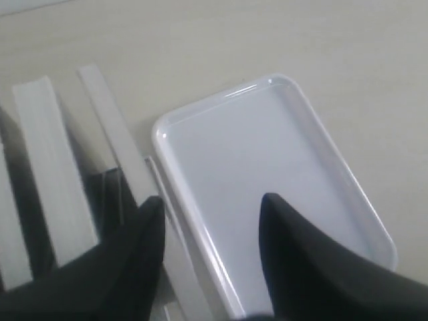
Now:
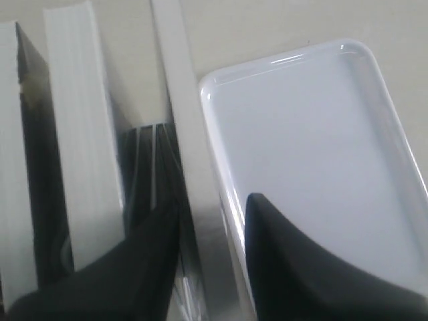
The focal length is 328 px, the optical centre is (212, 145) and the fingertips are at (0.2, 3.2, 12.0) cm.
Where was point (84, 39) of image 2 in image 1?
[48, 103]
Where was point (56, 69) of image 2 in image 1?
[27, 131]
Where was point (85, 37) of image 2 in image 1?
[48, 101]
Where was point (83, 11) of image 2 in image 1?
[43, 84]
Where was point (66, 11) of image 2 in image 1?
[30, 85]
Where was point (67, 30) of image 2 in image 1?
[33, 99]
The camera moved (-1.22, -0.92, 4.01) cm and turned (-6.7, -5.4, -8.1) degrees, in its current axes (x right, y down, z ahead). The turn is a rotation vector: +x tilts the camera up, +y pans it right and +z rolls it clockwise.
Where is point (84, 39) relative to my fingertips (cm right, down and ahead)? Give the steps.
Same point in image 1: (48, 103)
Lens distortion: small
With the camera's turn undone = (48, 103) rotated by (6.7, 5.4, 8.1) degrees = (91, 45)
Parallax in x = 91 - 84 = 7 px, too small to triangulate
Depth: about 12.3 cm
Right of the camera = (x - centre x) * depth / focal length = (84 - 212) * 12.3 / 328 = -4.8 cm
Down from the camera = (y - centre y) * depth / focal length = (39 - 145) * 12.3 / 328 = -4.0 cm
From the fingertips = (right, down, depth) - fingertips = (-4.8, -4.0, 12.3) - (0.2, 3.2, 12.0) = (-5.0, -7.2, 0.3) cm
Would the fingertips close on that exact spot? no
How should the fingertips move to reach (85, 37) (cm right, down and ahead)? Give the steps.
Same point in image 1: (48, 101)
Lens distortion: small
With the camera's turn undone = (48, 101) rotated by (6.7, 5.4, 8.1) degrees = (91, 43)
Parallax in x = 91 - 85 = 6 px, too small to triangulate
Depth: about 12.3 cm
Right of the camera = (x - centre x) * depth / focal length = (85 - 212) * 12.3 / 328 = -4.8 cm
Down from the camera = (y - centre y) * depth / focal length = (37 - 145) * 12.3 / 328 = -4.1 cm
From the fingertips = (right, down, depth) - fingertips = (-4.8, -4.1, 12.3) - (0.2, 3.2, 12.0) = (-5.0, -7.3, 0.3) cm
Would the fingertips close on that exact spot? no
